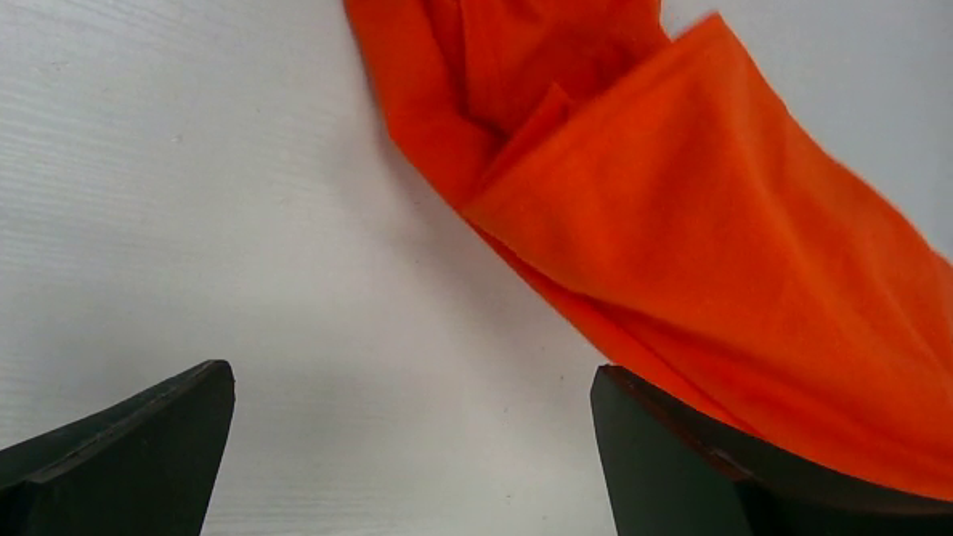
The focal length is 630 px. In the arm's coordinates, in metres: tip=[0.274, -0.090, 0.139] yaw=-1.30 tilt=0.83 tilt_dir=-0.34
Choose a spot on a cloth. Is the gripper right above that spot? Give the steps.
Cloth: pixel (629, 162)
Spot straight below the gripper: (258, 285)
Gap right in the image ~ 0.100 m
Gap up in the image ~ 0.049 m
Image right, in the arm's axes = (cos(yaw), sin(yaw)) = (cos(-1.30), sin(-1.30)) = (0.267, -0.964)
Image up, in the arm's axes = (-sin(yaw), cos(yaw)) = (0.964, 0.267)
Move = gap right * image right + gap up * image up = 0.100 * (0.267, -0.964) + 0.049 * (0.964, 0.267) = (0.074, -0.083) m
Goal = tip + move = (0.274, -0.090) + (0.074, -0.083) = (0.348, -0.173) m
Length of the move = sqrt(0.074**2 + (-0.083)**2) = 0.111 m
Lined up (within 0.02 m)? 0.111 >= 0.02, so no
